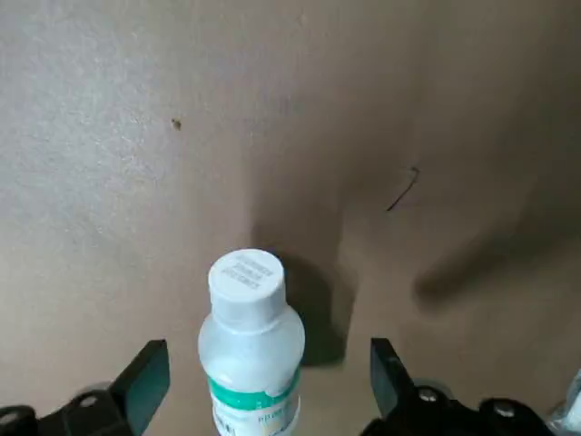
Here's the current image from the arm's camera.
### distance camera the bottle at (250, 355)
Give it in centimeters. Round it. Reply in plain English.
The distance from the camera to the bottle at (250, 355) is 14 centimeters.

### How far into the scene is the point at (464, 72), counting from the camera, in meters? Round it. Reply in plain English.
The range from the camera to the point at (464, 72) is 0.10 meters.

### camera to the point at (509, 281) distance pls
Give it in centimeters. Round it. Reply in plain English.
The depth of the point at (509, 281) is 15 centimeters.

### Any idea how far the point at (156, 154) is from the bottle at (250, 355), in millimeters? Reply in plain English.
The bottle at (250, 355) lies at a distance from the point at (156, 154) of about 84 millimeters.

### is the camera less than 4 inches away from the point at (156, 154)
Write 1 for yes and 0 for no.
0

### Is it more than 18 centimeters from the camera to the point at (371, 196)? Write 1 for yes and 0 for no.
0

